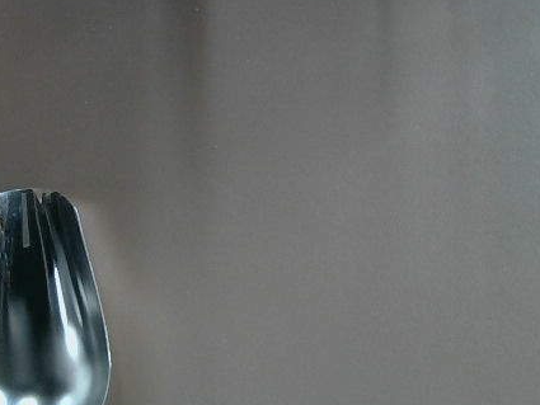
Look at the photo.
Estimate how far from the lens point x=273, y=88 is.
34.6 cm.
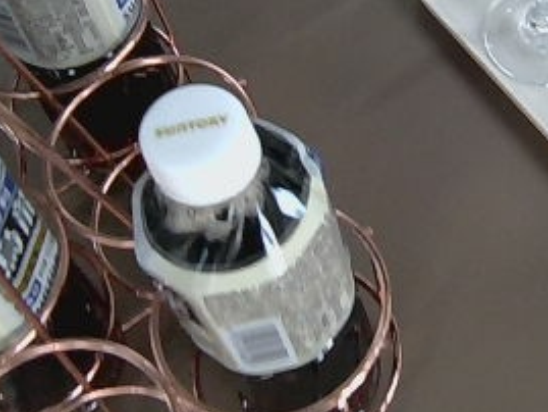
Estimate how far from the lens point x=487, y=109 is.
48.8 cm.
